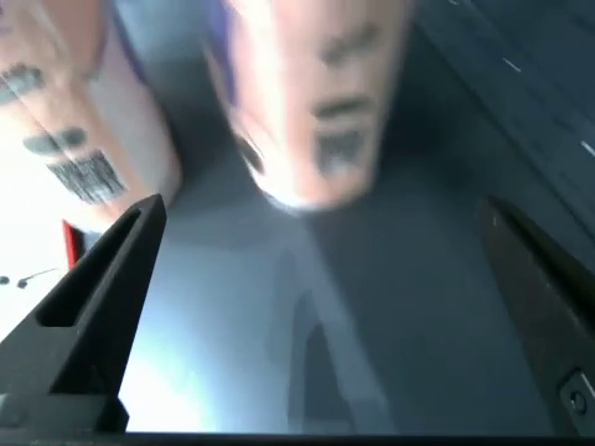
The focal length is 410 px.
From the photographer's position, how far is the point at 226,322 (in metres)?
0.234

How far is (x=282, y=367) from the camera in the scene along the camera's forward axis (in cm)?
22.0

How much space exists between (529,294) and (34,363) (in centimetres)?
10.5

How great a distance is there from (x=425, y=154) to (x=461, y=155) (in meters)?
0.024

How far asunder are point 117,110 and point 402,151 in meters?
0.180

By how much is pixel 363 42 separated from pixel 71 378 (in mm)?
159

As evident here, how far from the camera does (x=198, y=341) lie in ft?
0.753

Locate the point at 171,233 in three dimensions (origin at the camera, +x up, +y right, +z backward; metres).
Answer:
(-0.007, -0.083, -0.265)

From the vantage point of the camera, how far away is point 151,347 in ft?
0.754

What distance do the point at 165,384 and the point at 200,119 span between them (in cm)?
19.0

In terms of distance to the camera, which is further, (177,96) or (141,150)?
(177,96)

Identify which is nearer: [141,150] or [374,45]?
[374,45]

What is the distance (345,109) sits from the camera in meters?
0.201

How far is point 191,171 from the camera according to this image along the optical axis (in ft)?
0.939

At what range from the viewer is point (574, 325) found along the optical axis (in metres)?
0.081

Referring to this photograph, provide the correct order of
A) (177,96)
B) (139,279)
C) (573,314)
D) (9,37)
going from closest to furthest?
(573,314), (139,279), (9,37), (177,96)

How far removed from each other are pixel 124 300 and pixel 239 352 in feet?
0.458

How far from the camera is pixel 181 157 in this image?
0.962 ft

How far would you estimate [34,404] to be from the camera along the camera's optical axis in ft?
0.203

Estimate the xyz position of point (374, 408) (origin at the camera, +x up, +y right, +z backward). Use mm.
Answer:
(-94, 39, -209)

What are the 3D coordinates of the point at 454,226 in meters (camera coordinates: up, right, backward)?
(-0.002, 0.094, -0.251)

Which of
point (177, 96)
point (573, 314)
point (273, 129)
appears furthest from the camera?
point (177, 96)
